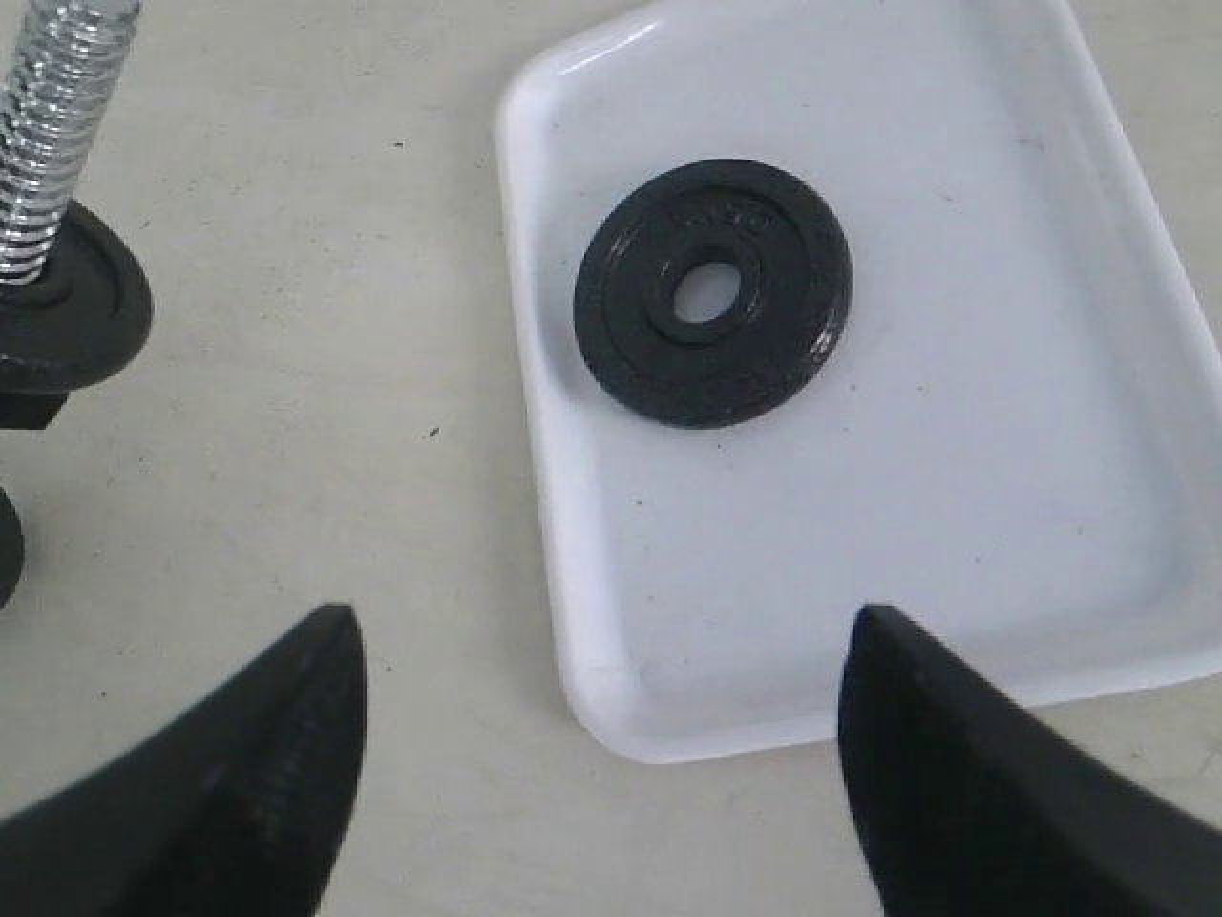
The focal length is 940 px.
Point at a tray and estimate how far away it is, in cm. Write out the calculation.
Location: (993, 575)
Edge pixels: (526, 399), (1201, 315)
Size in pixels = √((1201 - 526)² + (399 - 315)²) = 680 px
Physical size ≈ 20.4 cm
Distance = focal length × physical size / size in pixels = 940 × 20.4 / 680 = 28.2 cm
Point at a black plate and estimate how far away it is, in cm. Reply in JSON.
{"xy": [711, 291], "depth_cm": 31.8}
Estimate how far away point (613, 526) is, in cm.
30.6
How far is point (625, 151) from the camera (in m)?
0.351
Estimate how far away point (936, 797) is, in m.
0.091
